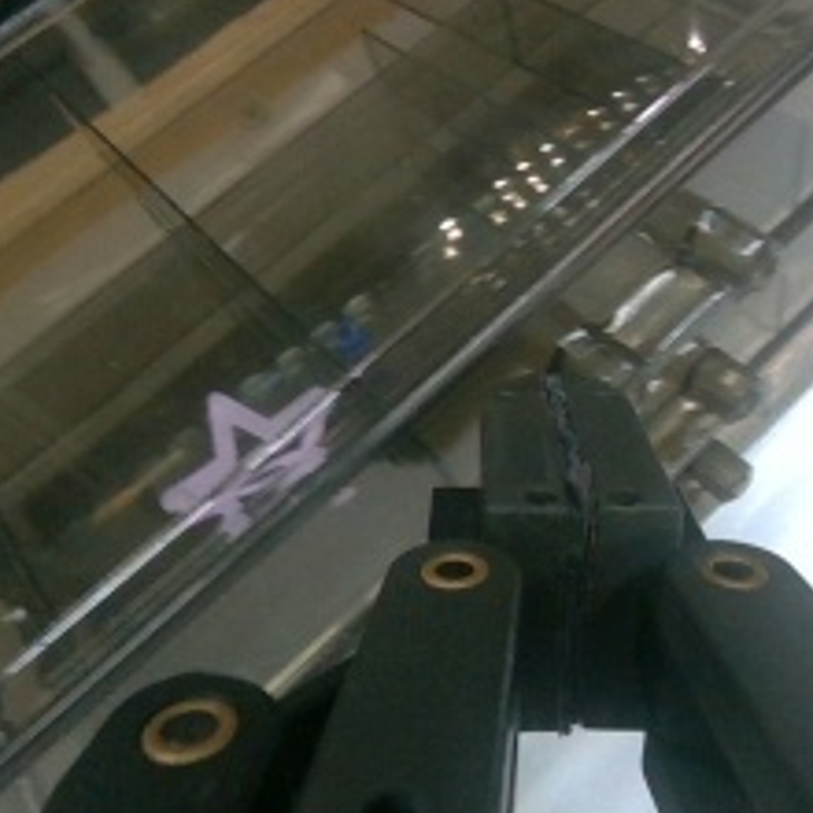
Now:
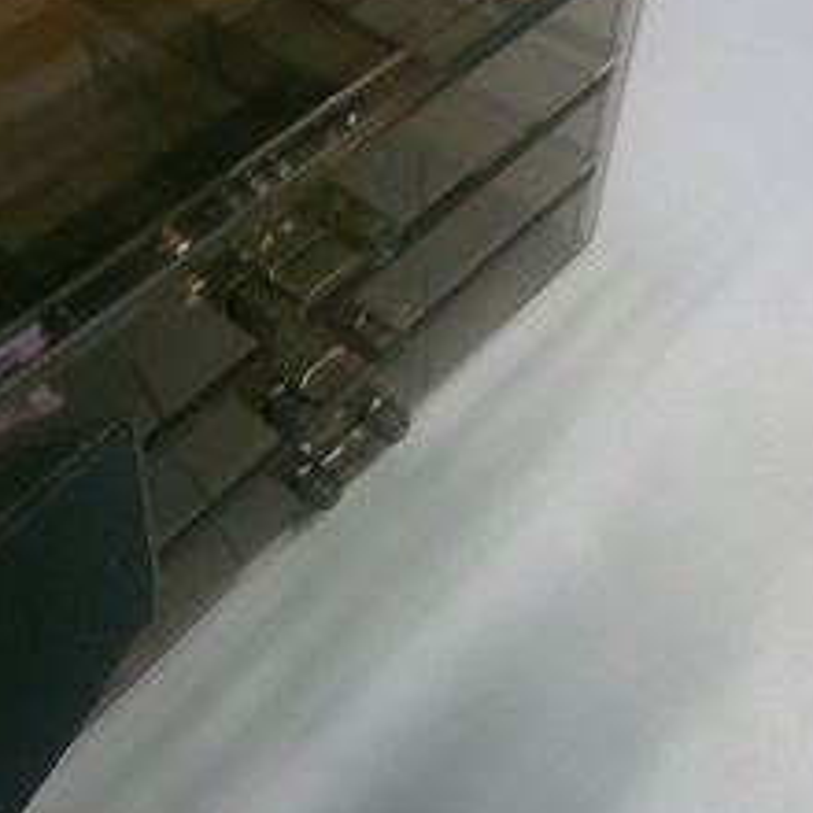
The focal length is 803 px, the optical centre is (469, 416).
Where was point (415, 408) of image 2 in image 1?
[750, 447]
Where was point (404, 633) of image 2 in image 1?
hidden
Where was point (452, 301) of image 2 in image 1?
[808, 319]
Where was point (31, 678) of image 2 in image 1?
on the gripper
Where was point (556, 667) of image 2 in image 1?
out of view
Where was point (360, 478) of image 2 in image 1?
hidden
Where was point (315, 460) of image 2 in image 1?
hidden
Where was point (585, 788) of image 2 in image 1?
out of view
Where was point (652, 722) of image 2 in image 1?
out of view
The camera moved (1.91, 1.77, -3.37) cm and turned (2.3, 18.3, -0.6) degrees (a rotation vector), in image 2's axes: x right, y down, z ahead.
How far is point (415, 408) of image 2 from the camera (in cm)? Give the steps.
Same point in image 1: (750, 447)
Lens distortion: small
Corrected for the turn = (750, 447) rotated by (-2.3, -18.3, 0.6) degrees = (483, 478)
Parallax in y = 478 − 408 = 70 px
Pixels from centre = 478 − 416 = 62 px
Depth = (focal length × move down − pixels from centre × move ahead) / parallax = (803 × 1.77 − 62 × (-3.37)) / 70 = (1421.31 − (-208.94)) / 70 = 1630.25 / 70 = 23.3 cm
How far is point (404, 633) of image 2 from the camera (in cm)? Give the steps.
Same point in image 1: hidden, so can't triangulate
Depth ≈ 19.8 cm
